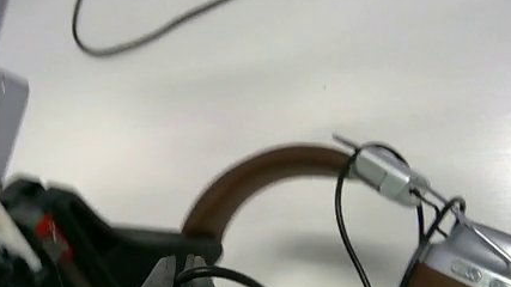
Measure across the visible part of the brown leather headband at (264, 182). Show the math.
Physical span: about 9.1 cm
Opposite edges: (182, 228), (328, 147)
Span in pixels = sqrt((328 - 182)^2 + (228 - 147)^2) = 167 px
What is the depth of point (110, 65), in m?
0.511
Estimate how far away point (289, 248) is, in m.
0.348
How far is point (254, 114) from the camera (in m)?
0.391
